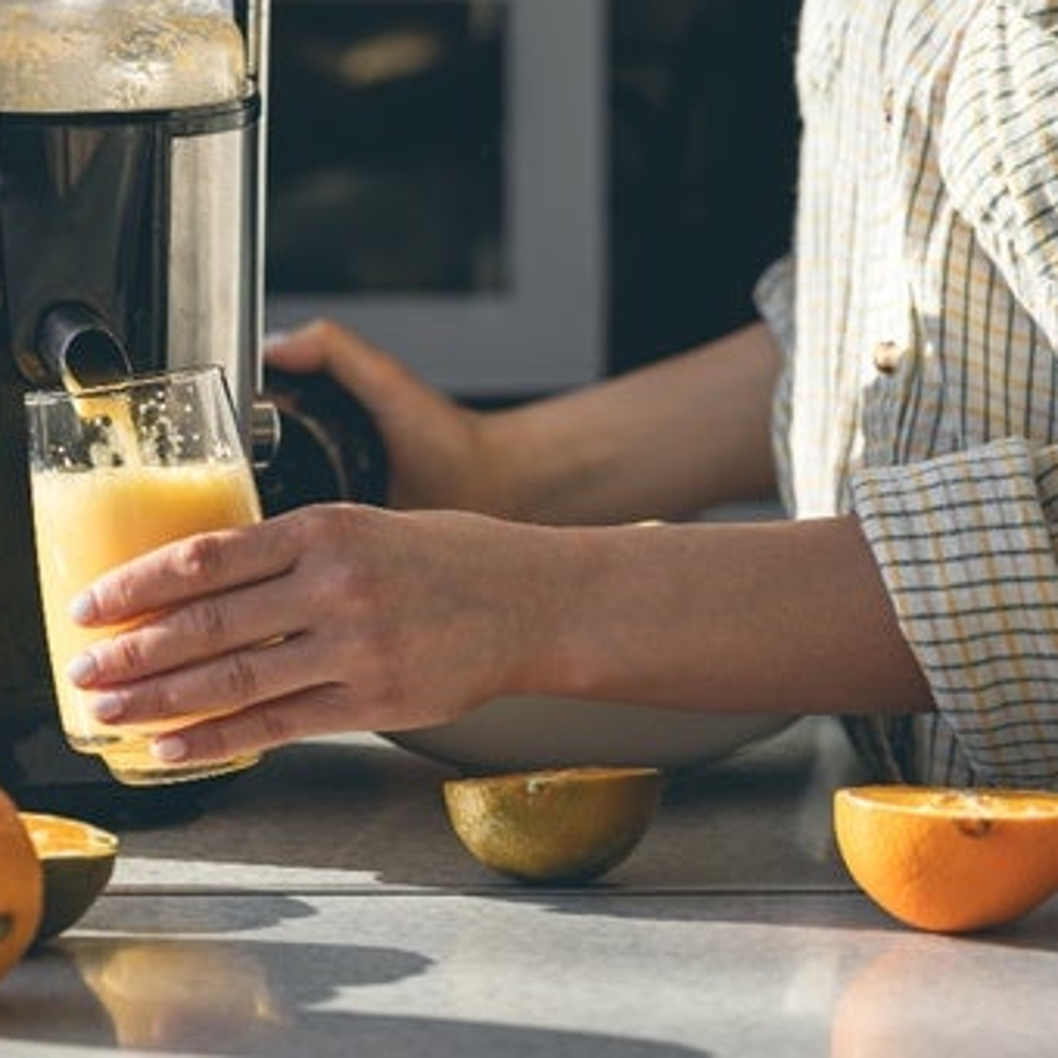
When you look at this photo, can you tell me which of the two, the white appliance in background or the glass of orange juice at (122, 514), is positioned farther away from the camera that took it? the white appliance in background
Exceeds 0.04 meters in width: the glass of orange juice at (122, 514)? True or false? true
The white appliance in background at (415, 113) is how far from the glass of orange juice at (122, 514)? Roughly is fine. 1.1 meters
